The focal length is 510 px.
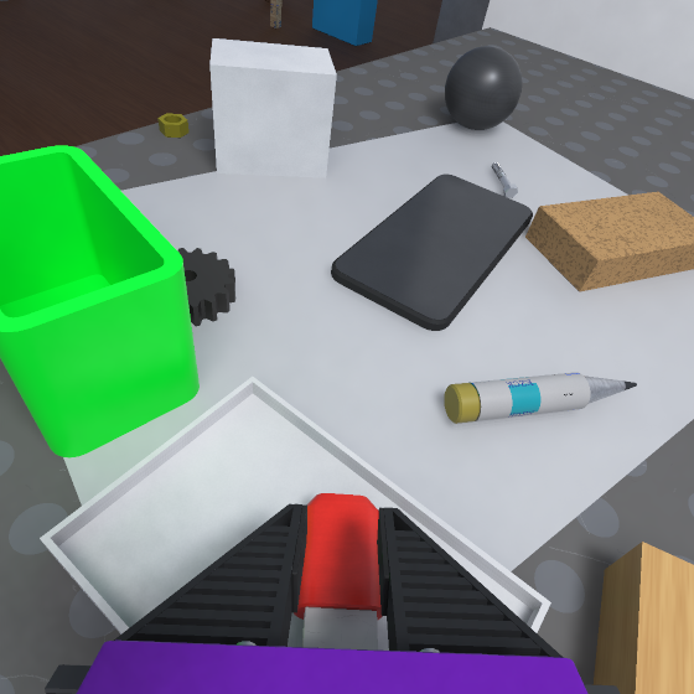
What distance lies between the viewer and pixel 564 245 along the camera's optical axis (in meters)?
0.33

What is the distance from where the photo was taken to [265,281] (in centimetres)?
29.3

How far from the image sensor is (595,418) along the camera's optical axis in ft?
0.83

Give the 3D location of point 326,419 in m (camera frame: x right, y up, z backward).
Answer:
(-0.009, -0.033, -0.233)

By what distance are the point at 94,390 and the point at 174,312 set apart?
41 millimetres

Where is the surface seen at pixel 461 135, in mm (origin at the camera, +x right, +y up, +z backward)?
(104, 191, -463)

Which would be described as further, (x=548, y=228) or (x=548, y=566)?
(x=548, y=228)

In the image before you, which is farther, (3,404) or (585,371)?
(585,371)

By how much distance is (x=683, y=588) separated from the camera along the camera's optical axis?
0.17 metres

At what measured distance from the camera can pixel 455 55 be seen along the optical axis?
62.4cm

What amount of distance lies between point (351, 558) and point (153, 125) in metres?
0.37

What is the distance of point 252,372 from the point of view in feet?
0.81

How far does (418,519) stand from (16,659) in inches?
5.52

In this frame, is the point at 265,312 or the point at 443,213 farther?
the point at 443,213

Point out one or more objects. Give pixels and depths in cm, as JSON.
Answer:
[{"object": "block", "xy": [272, 108], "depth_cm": 33.9}, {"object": "plug", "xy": [341, 574], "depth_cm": 16.7}, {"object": "phone", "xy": [433, 250], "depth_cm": 32.0}, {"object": "bin", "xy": [101, 336], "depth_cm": 17.5}, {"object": "marker", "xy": [527, 395], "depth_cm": 23.6}, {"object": "gear", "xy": [207, 284], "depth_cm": 26.5}]

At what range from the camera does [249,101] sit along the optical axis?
333 mm

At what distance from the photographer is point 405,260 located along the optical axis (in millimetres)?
310

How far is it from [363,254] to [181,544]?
0.19 metres
